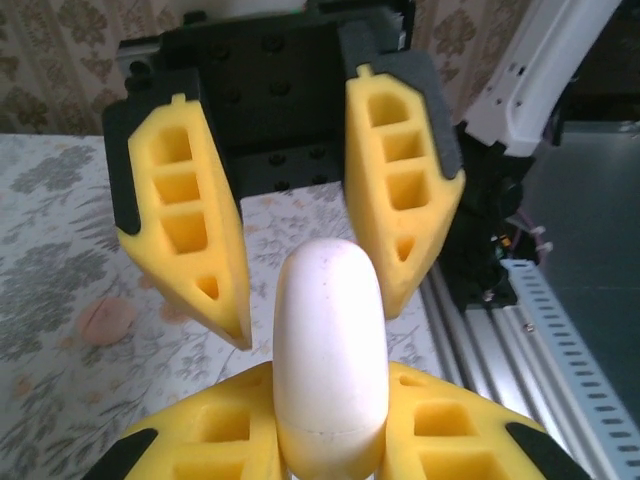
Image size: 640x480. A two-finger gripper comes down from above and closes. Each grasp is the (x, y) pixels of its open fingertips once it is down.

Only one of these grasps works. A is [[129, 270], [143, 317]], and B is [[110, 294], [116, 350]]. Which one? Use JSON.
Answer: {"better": "B", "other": "slips"}

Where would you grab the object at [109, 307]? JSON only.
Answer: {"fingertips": [[103, 293], [115, 354]]}

